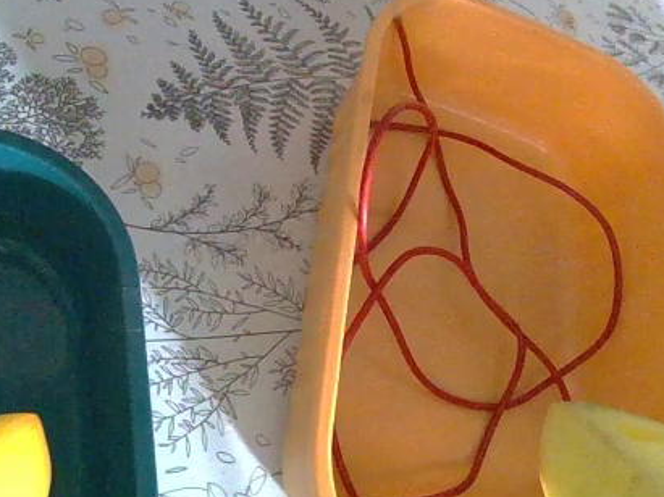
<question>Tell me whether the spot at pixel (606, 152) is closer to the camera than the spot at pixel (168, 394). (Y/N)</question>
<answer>N</answer>
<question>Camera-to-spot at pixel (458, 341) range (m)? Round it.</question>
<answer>0.29 m</answer>
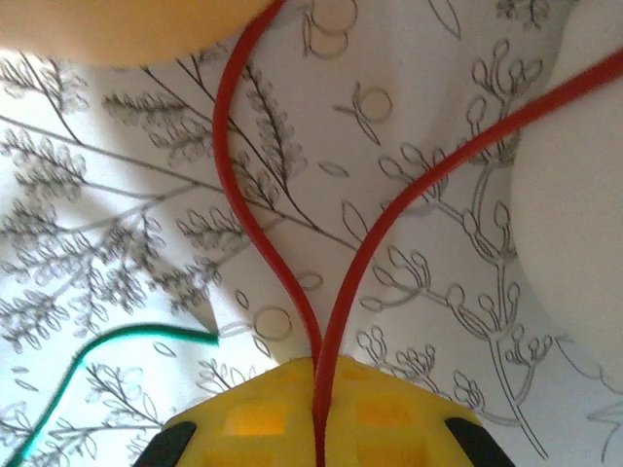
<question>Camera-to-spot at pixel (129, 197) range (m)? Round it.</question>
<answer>0.08 m</answer>
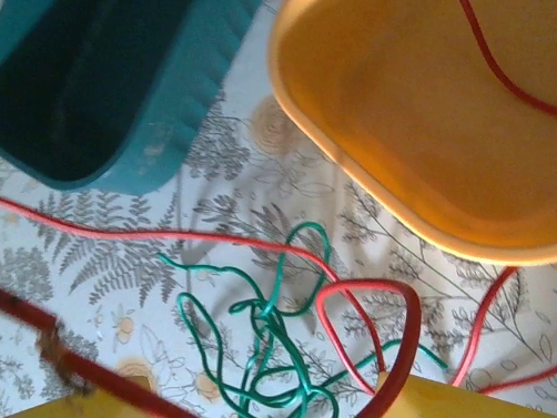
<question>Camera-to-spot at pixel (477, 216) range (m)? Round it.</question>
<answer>0.21 m</answer>
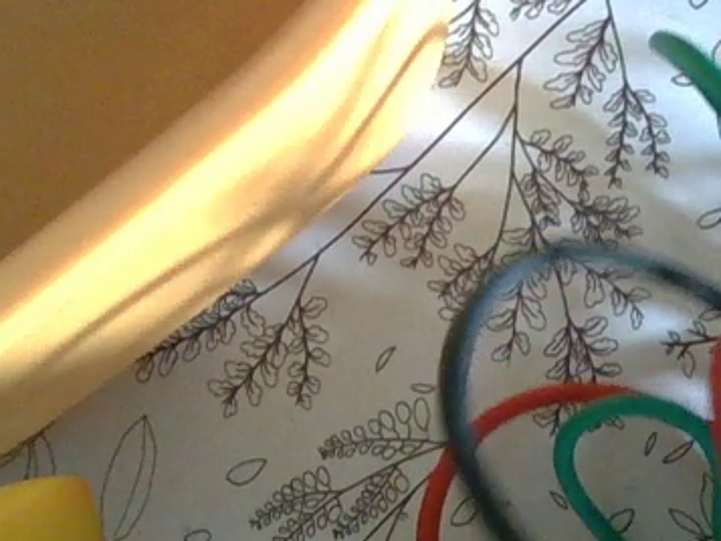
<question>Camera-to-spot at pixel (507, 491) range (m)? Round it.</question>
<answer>0.12 m</answer>
